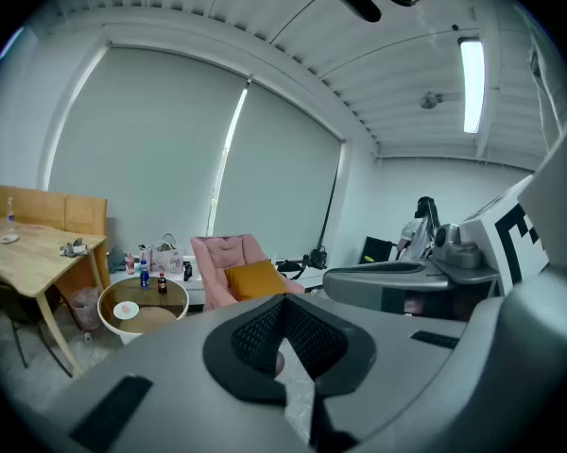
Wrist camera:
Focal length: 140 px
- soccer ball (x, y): no soccer ball in view
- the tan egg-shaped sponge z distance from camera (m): tan egg-shaped sponge not visible
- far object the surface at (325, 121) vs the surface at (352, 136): surface at (352, 136)
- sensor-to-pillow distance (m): 0.94
